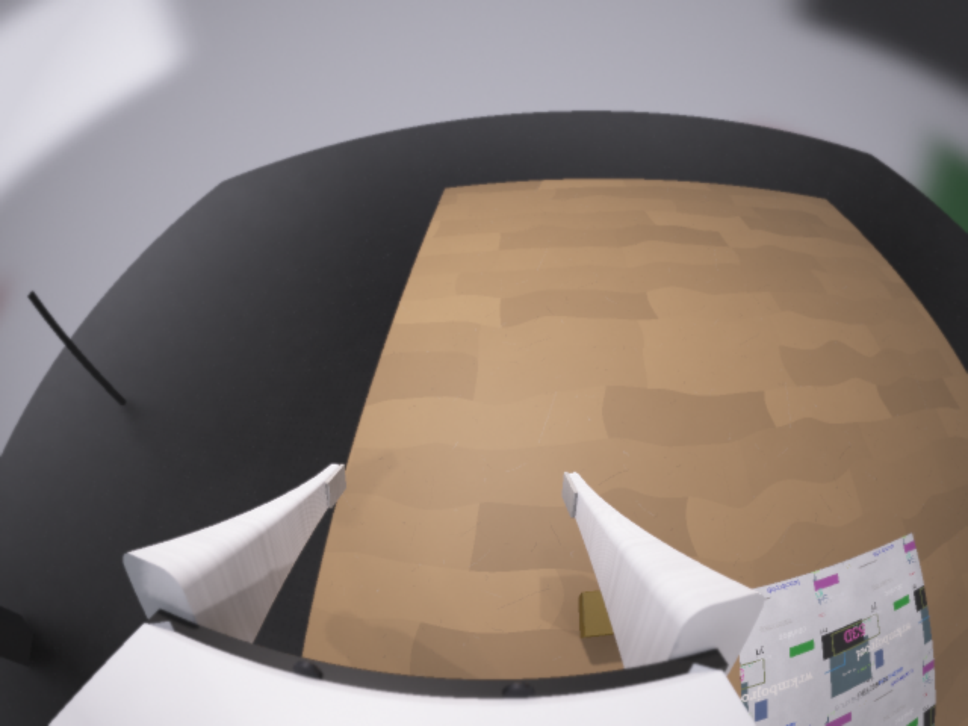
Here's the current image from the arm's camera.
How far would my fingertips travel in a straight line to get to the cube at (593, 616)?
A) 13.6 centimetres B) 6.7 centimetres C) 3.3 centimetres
A) 13.6 centimetres
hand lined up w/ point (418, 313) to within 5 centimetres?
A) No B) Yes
A) No
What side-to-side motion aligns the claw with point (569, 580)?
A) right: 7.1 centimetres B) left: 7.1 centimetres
A) right: 7.1 centimetres
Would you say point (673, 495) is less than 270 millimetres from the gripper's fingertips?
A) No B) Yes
B) Yes
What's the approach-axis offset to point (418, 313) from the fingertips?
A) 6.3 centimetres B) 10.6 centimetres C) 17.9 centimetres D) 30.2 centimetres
D) 30.2 centimetres
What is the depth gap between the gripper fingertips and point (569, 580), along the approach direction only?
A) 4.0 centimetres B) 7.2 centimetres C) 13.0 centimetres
B) 7.2 centimetres
